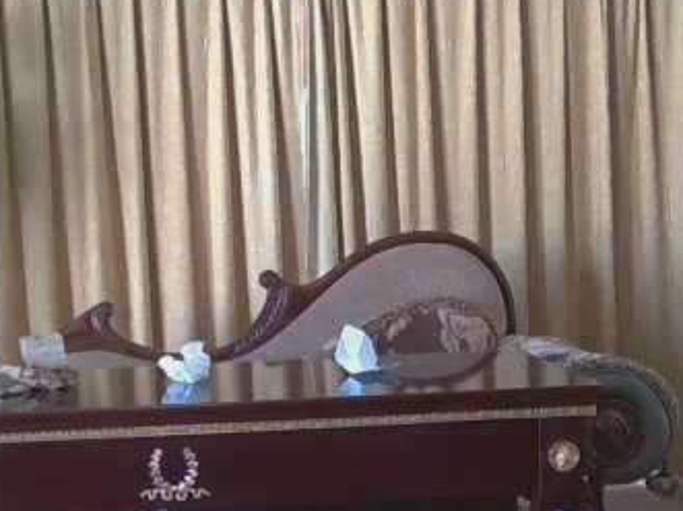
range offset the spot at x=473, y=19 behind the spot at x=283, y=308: 61 centimetres
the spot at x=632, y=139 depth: 335 centimetres
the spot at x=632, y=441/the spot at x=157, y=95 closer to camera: The spot at x=632, y=441
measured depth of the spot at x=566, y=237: 331 centimetres
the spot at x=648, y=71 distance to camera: 335 centimetres
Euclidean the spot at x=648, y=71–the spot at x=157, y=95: 196 centimetres
